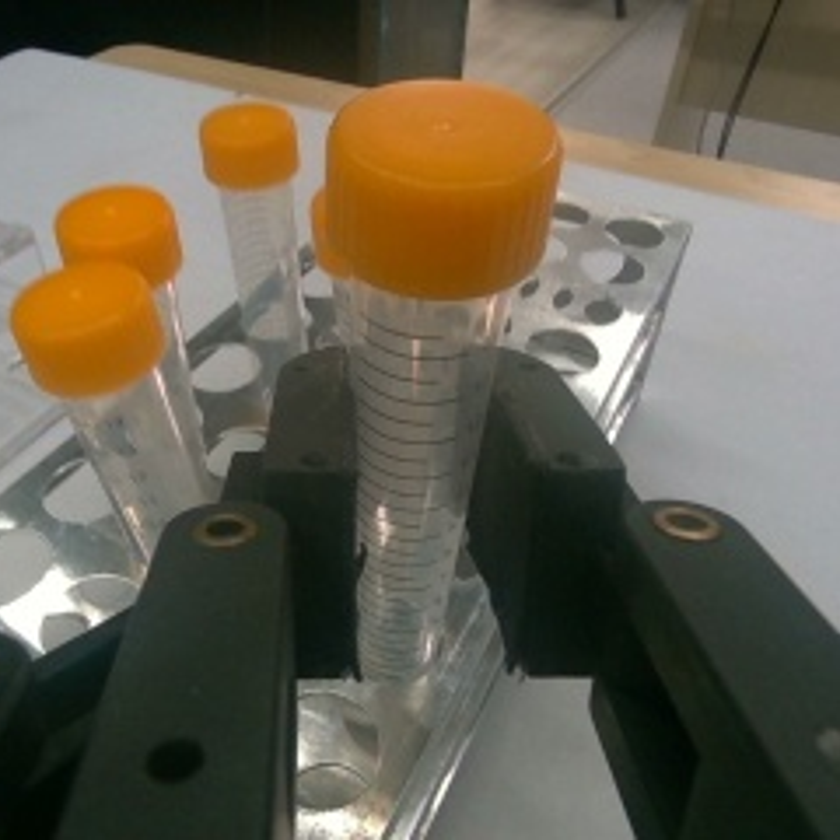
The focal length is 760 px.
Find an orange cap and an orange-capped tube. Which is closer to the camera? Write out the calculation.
Orange cap: pixel (442, 148), depth ≈ 6.2 cm
Orange-capped tube: pixel (85, 323), depth ≈ 10.7 cm
Depths: 6.2 < 10.7
Answer: orange cap
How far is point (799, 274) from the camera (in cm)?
35.9
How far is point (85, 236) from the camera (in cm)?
12.8
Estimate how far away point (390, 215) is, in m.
0.06
